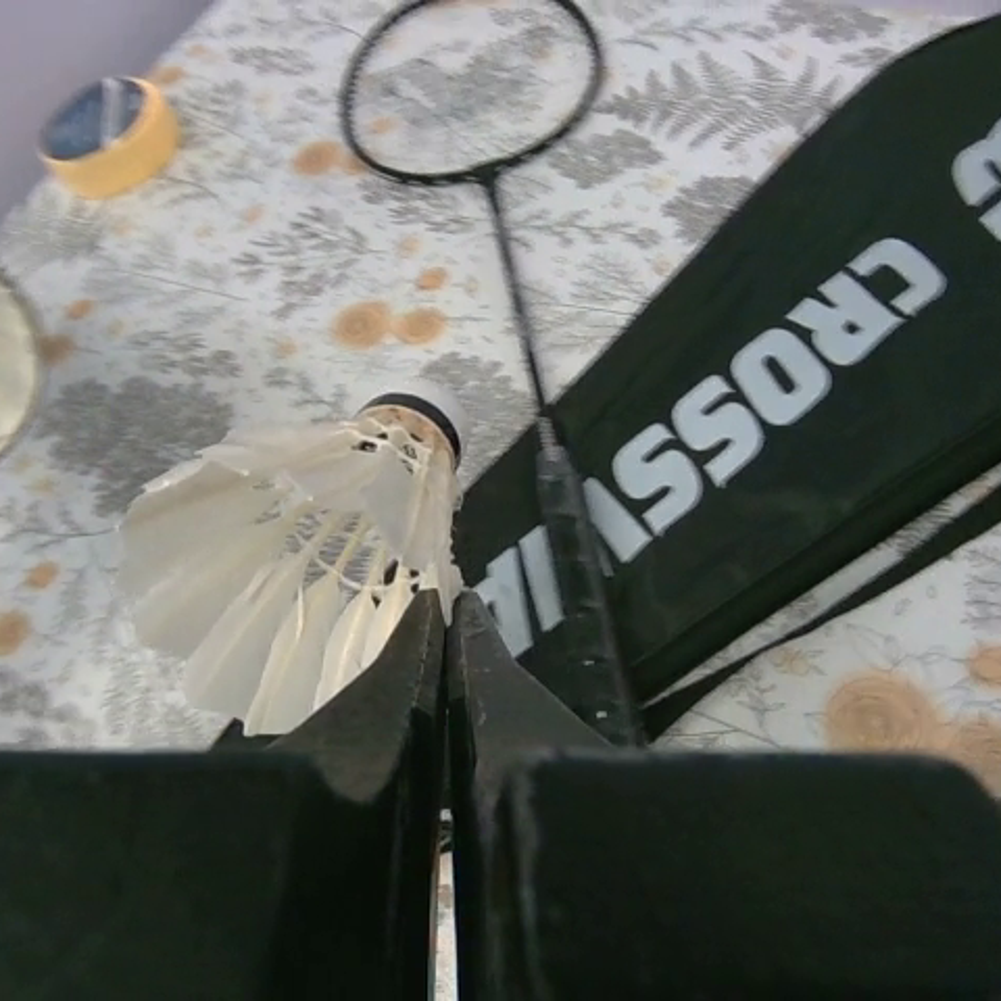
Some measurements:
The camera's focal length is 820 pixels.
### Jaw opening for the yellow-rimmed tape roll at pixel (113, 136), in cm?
10.7 cm

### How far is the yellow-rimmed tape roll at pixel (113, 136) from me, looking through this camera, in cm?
63.5 cm

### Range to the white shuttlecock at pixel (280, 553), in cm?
16.1 cm

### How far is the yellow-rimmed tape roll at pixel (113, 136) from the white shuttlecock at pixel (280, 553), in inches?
23.9 in

